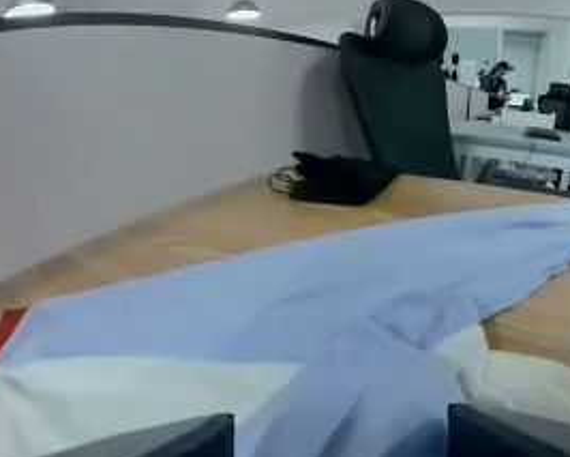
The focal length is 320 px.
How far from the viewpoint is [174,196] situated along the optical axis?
17.39 inches

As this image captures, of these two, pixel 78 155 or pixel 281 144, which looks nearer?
pixel 78 155

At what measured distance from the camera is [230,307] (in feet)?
0.652

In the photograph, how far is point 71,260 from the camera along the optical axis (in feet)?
1.010

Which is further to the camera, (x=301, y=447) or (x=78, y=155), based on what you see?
(x=78, y=155)

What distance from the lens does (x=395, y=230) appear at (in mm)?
289

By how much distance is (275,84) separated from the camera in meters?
0.557

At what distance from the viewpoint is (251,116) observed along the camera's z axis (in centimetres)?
52.7

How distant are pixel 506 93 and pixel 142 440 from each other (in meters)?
5.671

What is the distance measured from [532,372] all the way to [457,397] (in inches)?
1.60

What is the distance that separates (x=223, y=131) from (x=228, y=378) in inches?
16.28

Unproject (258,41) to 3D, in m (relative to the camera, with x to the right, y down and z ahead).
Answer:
(-0.050, -0.307, 0.505)

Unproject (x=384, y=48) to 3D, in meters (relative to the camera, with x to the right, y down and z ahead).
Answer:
(0.206, -0.398, 0.643)

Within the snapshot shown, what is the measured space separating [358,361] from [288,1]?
6.405 meters

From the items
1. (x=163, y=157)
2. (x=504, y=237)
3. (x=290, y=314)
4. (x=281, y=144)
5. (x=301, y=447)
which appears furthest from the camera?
(x=281, y=144)

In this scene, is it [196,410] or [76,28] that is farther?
[76,28]

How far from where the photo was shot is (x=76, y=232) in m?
0.342

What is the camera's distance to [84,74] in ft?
1.044

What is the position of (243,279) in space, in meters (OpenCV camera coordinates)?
(-0.030, 0.036, 0.230)

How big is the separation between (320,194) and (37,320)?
316mm

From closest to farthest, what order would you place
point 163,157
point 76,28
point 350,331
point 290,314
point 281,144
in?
point 350,331 → point 290,314 → point 76,28 → point 163,157 → point 281,144

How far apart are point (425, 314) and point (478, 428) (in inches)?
4.03

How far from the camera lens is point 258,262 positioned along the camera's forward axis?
25.5cm
